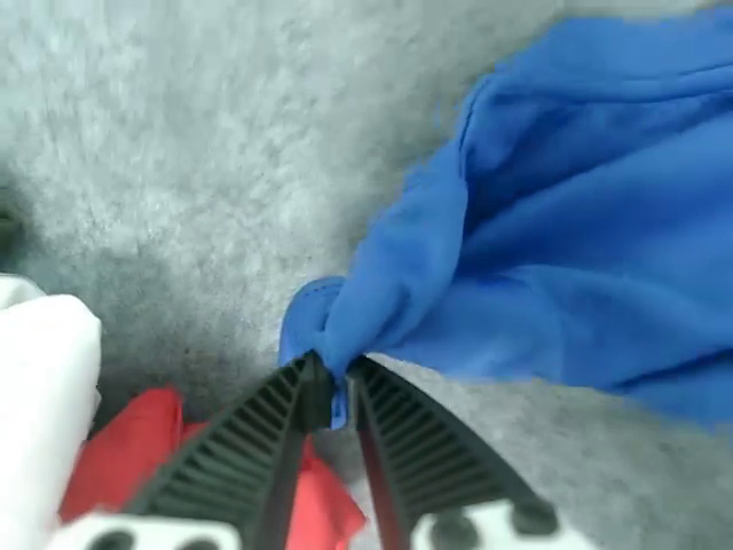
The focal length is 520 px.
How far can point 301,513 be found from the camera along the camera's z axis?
0.488 feet

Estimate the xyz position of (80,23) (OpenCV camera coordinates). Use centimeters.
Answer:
(-8.2, -7.4, 15.6)

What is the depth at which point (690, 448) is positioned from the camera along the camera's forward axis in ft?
0.600

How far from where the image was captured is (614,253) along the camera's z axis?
0.151 m

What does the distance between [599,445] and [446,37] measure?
0.475ft

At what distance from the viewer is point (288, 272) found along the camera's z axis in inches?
6.77

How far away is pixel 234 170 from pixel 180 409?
3.32 inches

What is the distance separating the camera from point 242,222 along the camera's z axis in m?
0.169

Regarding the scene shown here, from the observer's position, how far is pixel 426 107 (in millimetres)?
157

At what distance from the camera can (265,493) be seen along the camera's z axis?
8.4 cm

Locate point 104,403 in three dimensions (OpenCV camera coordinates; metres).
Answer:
(-0.092, 0.049, 0.192)

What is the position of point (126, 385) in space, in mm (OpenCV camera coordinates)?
(-82, 41, 188)

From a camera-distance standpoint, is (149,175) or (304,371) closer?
(304,371)

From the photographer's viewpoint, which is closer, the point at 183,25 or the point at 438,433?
the point at 438,433

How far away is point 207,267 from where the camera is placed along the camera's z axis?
0.174 metres

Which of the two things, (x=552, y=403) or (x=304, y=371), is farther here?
(x=552, y=403)

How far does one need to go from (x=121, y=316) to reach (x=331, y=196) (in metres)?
0.084

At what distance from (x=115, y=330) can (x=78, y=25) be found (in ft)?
0.320

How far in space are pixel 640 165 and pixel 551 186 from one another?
0.075 ft

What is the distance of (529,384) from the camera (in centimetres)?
17.8
